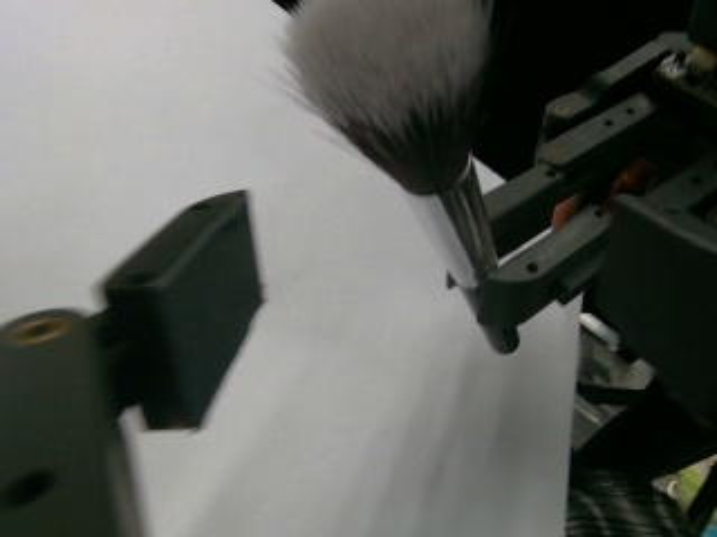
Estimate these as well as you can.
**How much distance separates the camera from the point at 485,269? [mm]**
115 millimeters

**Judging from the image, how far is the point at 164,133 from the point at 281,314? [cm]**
13.7 centimeters

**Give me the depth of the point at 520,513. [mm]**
236 millimeters

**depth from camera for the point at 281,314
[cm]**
25.0 centimeters

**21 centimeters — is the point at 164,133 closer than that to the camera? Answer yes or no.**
no

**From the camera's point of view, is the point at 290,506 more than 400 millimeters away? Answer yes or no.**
no

